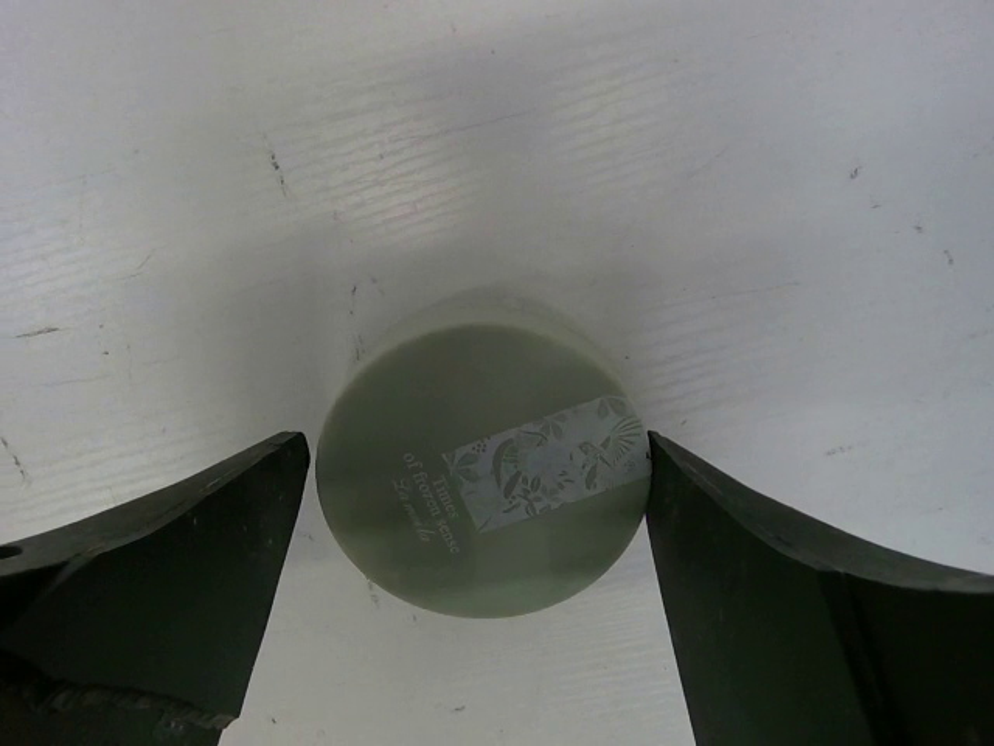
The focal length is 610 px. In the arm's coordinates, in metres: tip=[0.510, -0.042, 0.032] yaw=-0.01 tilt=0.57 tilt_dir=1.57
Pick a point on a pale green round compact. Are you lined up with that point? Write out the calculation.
Pale green round compact: pixel (482, 459)
Going straight down, the gripper lands at: (471, 450)
Error right in the image ≈ 0.003 m
Error up in the image ≈ 0.004 m
Image right, in the arm's axes = (cos(yaw), sin(yaw)) = (cos(-0.01), sin(-0.01)) = (1.000, -0.010)
Image up, in the arm's axes = (-sin(yaw), cos(yaw)) = (0.010, 1.000)
Move = error right * image right + error up * image up = 0.003 * (1.000, -0.010) + 0.004 * (0.010, 1.000) = (0.003, 0.004) m
New position = tip + move = (0.510, -0.042) + (0.003, 0.004) = (0.513, -0.038) m
Distance to move = sqrt(0.003^2 + 0.004^2) = 0.005 m
Lined up (within 0.02 m)? 0.005 < 0.02, so yes
